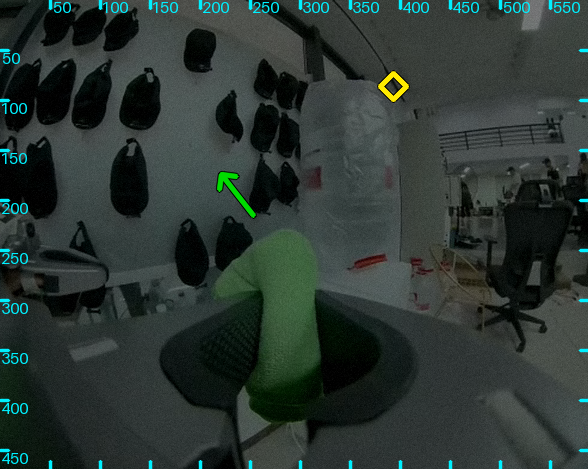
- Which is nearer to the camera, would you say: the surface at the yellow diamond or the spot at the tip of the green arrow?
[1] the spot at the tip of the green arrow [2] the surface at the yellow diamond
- [1] the spot at the tip of the green arrow
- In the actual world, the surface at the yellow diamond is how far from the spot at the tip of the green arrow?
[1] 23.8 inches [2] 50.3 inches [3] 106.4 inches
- [3] 106.4 inches
